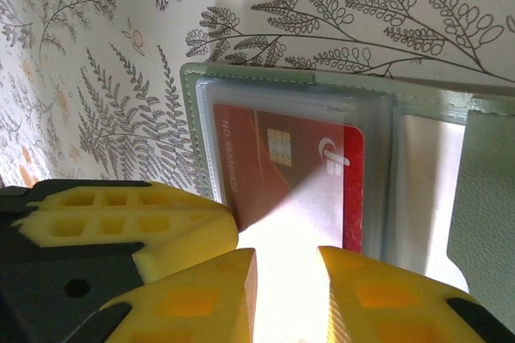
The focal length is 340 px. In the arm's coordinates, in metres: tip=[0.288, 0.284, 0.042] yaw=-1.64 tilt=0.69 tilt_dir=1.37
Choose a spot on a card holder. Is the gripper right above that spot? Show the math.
Card holder: at (504, 237)
Where the gripper would land: (318, 235)
Error right in the picture ≈ 0.046 m
Error up in the picture ≈ 0.015 m
Picture right, in the arm's axes = (cos(yaw), sin(yaw)) = (cos(-1.64), sin(-1.64)) = (-0.069, -0.998)
Picture up, in the arm's axes = (-sin(yaw), cos(yaw)) = (0.998, -0.069)
Move = error right × picture right + error up × picture up = 0.046 × (-0.069, -0.998) + 0.015 × (0.998, -0.069) = (0.012, -0.047) m
Goal = tip + move = (0.288, 0.284) + (0.012, -0.047) = (0.300, 0.237) m
Distance to move = √(0.012² + (-0.047)²) = 0.049 m
Lined up (within 0.02 m)? 0.049 ≥ 0.02, so no
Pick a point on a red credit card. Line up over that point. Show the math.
Red credit card: at (281, 159)
Where the gripper would land: (318, 235)
Error right in the picture ≈ -0.013 m
Error up in the picture ≈ 0.022 m
Picture right, in the arm's axes = (cos(yaw), sin(yaw)) = (cos(-1.64), sin(-1.64)) = (-0.069, -0.998)
Picture up, in the arm's axes = (-sin(yaw), cos(yaw)) = (0.998, -0.069)
Move = error right × picture right + error up × picture up = -0.013 × (-0.069, -0.998) + 0.022 × (0.998, -0.069) = (0.023, 0.011) m
Goal = tip + move = (0.288, 0.284) + (0.023, 0.011) = (0.311, 0.295) m
Distance to move = √(0.023² + 0.011²) = 0.025 m
Lined up before moving (within 0.02 m)? 0.025 ≥ 0.02, so no
